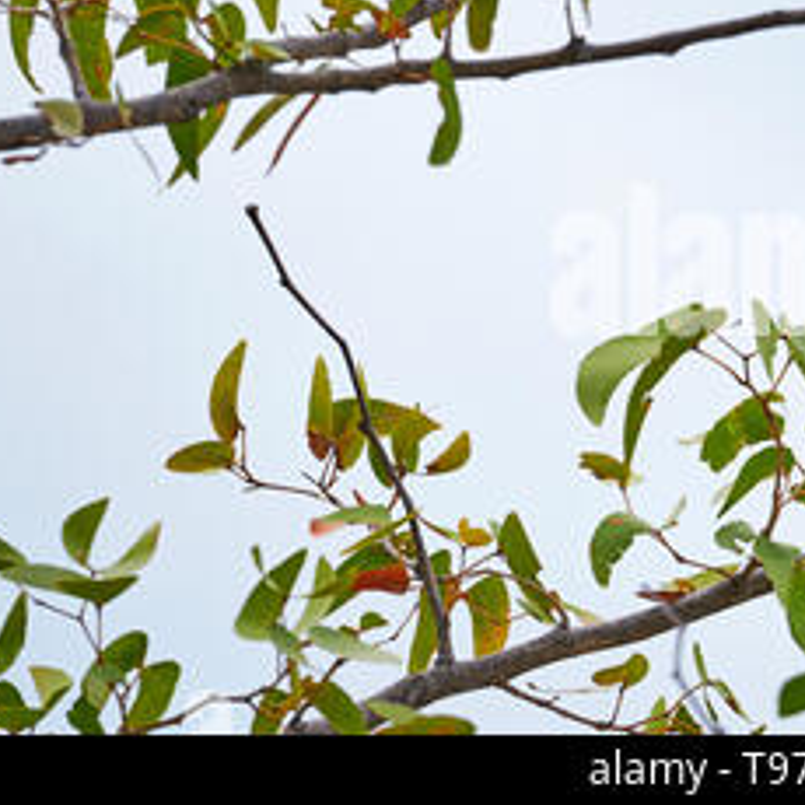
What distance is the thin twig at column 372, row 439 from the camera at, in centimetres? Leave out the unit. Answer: 148.6
